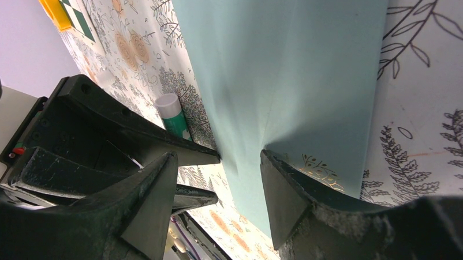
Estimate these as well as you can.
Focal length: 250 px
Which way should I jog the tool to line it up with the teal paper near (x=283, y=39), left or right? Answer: right
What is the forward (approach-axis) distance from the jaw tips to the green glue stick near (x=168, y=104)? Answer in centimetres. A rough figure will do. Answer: 6 cm
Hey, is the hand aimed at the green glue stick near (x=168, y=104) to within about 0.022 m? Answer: nope
